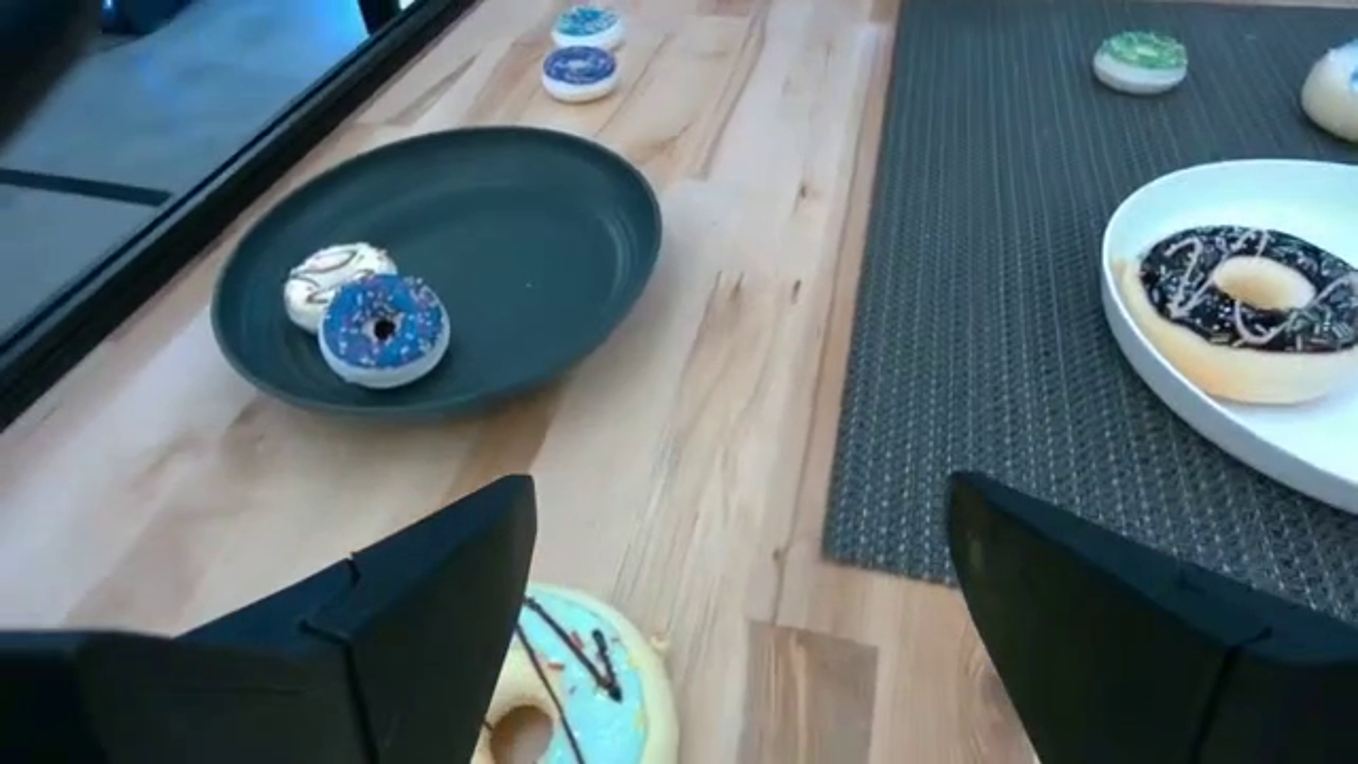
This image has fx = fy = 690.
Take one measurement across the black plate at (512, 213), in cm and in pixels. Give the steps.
True size ~ 18.9 cm
Edges: (222, 346), (655, 202)
Apparent size = sqrt((655 - 222)**2 + (346 - 202)**2) = 456 px
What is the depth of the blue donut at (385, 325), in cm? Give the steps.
True size ~ 4.7 cm
Edges: (322, 351), (443, 311)
Apparent size = sqrt((443 - 322)**2 + (351 - 311)**2) = 127 px
Depth = focal length * true size / apparent size = 690 * 4.7 / 127 = 25.5 cm
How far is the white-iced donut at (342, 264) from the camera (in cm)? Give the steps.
True size ~ 4.7 cm
Edges: (286, 313), (375, 247)
Apparent size = sqrt((375 - 286)**2 + (313 - 247)**2) = 111 px
Depth = focal length * true size / apparent size = 690 * 4.7 / 111 = 29.2 cm
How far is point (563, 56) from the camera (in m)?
0.44
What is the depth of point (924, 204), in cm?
34.6
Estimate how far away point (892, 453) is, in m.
0.25
